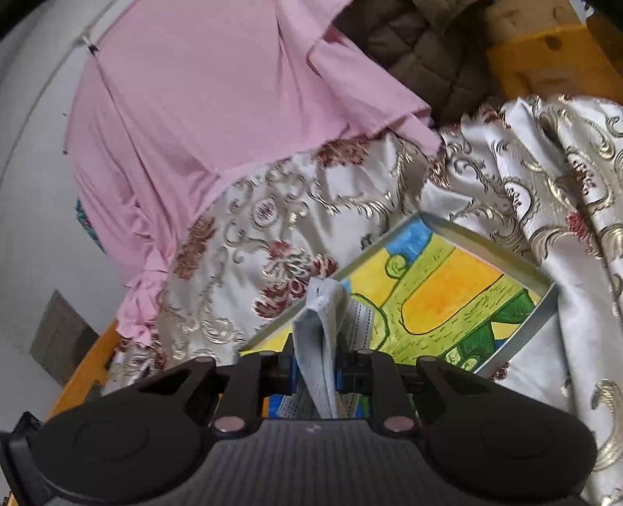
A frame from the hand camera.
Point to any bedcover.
(273, 218)
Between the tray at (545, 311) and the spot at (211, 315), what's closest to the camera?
I'd say the tray at (545, 311).
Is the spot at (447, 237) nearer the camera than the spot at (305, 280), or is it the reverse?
Looks like the spot at (447, 237).
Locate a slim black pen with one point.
I'd need a view that shows the slim black pen, and this one doesn't.
